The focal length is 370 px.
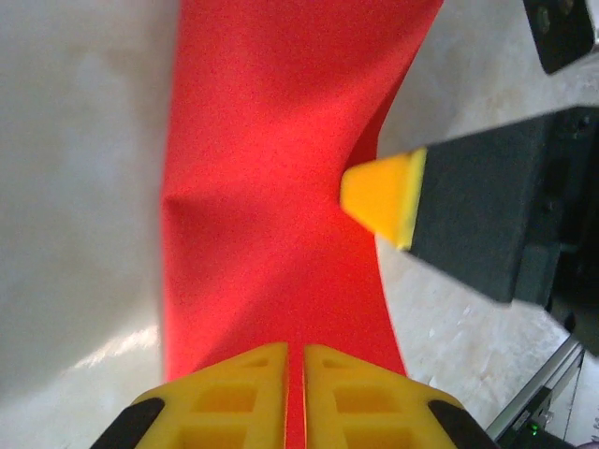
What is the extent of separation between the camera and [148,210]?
10.0 cm

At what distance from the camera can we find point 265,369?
75 millimetres

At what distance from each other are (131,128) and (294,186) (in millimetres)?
58

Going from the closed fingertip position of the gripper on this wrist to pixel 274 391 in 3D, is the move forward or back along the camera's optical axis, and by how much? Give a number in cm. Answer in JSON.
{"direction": "back", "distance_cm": 2.7}

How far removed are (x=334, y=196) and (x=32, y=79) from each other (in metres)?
0.101

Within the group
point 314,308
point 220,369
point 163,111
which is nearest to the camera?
point 220,369

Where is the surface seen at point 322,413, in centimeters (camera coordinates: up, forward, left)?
(-3.0, 6.0, -0.5)

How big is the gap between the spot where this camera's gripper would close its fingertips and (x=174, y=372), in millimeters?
43

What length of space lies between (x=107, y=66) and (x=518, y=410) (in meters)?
0.498

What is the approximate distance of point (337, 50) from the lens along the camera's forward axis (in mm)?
130

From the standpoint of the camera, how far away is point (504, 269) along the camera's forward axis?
11.0 centimetres

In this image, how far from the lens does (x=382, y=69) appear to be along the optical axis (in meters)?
0.149

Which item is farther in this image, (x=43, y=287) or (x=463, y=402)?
(x=463, y=402)

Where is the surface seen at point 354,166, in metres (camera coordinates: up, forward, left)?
(0.025, 0.150, -0.025)

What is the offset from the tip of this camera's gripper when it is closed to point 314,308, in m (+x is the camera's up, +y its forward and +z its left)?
(0.002, 0.055, -0.008)

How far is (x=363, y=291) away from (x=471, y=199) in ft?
0.234

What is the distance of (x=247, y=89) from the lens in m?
0.110

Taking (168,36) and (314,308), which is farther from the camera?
(314,308)

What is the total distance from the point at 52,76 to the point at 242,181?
0.055 meters

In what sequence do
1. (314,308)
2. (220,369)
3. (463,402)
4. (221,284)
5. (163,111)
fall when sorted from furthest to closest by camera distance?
1. (463,402)
2. (314,308)
3. (221,284)
4. (163,111)
5. (220,369)

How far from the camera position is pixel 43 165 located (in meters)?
0.082

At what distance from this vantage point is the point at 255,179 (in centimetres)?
12.0

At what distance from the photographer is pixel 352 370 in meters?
0.074

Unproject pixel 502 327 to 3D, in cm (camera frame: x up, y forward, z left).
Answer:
(-8.6, 31.3, -17.9)

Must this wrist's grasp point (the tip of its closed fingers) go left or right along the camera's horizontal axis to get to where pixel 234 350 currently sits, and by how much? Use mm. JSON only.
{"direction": "left", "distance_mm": 21}

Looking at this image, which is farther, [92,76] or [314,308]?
[314,308]

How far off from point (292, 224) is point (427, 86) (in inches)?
3.91
